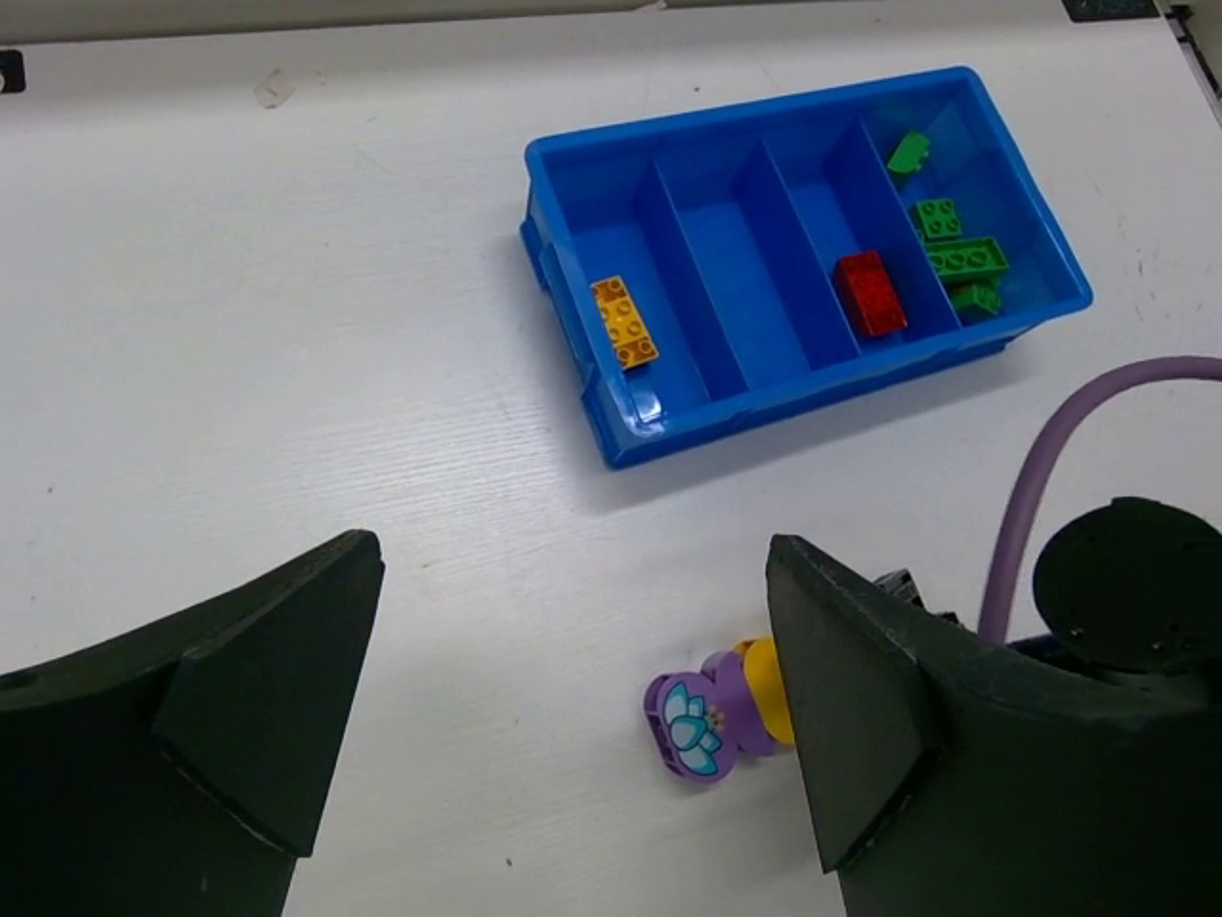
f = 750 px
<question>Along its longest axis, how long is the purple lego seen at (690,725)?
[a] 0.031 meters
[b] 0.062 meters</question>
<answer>b</answer>
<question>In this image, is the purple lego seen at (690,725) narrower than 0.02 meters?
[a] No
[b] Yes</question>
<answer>a</answer>
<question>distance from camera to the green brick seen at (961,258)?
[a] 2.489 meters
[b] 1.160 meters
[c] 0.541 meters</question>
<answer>c</answer>
